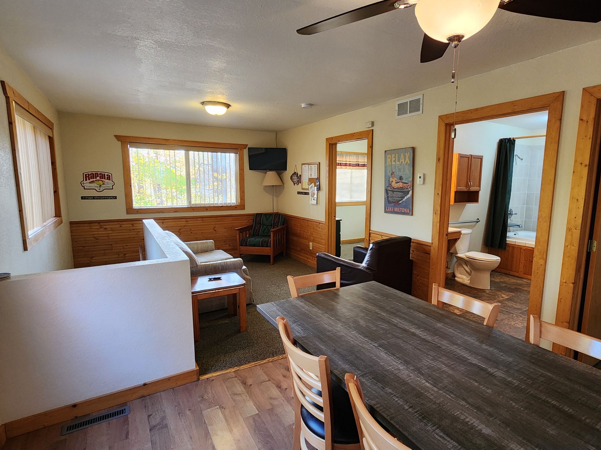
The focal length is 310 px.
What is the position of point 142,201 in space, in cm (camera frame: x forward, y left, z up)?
(571, 267, 41)

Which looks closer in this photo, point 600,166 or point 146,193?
point 600,166

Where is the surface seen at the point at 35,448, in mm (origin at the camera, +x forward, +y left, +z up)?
(1903, 1449, -1239)

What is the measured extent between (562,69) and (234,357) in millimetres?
3382

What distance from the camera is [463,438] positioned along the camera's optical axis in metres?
0.80

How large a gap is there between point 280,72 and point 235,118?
2423 millimetres

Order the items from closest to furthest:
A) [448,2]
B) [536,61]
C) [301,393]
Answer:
[448,2] → [301,393] → [536,61]

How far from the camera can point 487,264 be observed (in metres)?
3.91

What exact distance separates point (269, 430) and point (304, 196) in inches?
167

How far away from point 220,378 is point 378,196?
2708 millimetres

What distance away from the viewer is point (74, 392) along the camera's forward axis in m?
2.09

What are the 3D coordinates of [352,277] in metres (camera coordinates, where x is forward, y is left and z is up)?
(3.18, -0.55, -0.54)

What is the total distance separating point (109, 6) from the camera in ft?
6.16

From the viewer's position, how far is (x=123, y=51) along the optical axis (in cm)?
252

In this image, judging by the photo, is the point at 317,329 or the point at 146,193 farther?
the point at 146,193

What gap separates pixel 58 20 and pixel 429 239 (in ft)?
11.2

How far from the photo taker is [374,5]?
109 cm

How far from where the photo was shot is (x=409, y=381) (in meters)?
1.05

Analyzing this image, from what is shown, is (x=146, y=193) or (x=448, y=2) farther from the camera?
(x=146, y=193)

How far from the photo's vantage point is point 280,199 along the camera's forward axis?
660 cm

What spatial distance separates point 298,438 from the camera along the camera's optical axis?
1.49m

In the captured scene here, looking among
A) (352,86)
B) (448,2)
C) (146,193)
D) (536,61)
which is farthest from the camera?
(146,193)

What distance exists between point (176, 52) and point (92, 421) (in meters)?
2.57
